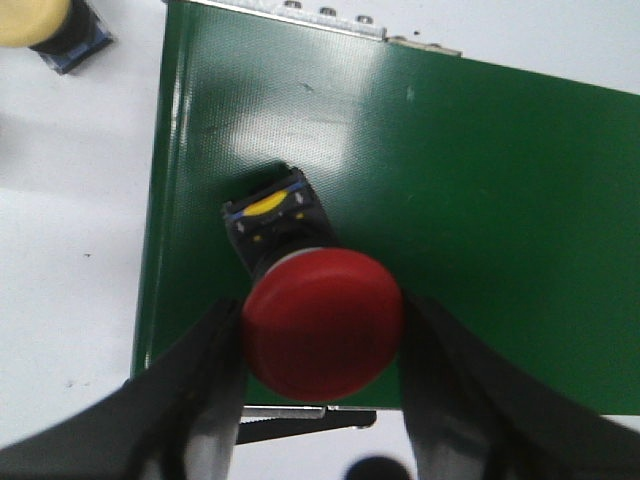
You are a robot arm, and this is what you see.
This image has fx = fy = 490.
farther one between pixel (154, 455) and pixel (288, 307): pixel (288, 307)
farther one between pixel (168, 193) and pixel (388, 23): pixel (388, 23)
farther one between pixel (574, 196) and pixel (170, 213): pixel (574, 196)
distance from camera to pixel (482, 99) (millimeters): 199
